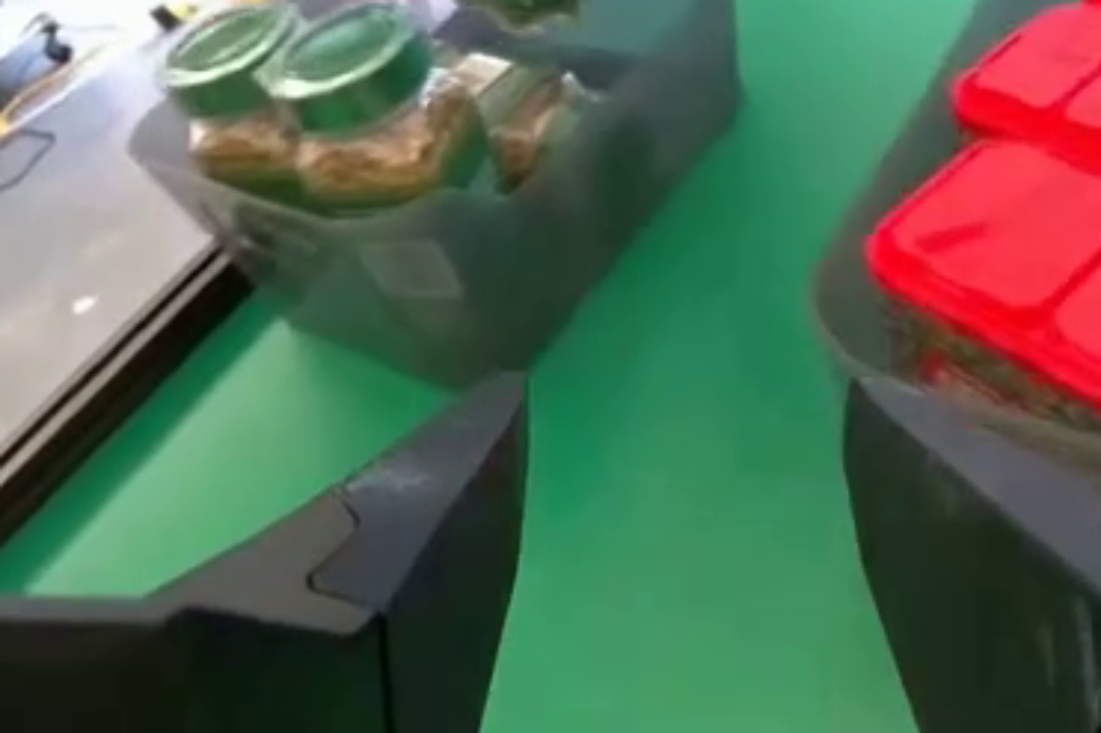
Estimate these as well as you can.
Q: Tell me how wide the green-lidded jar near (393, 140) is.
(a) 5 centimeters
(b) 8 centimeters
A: a
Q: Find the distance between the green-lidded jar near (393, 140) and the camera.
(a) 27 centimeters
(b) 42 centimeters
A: a
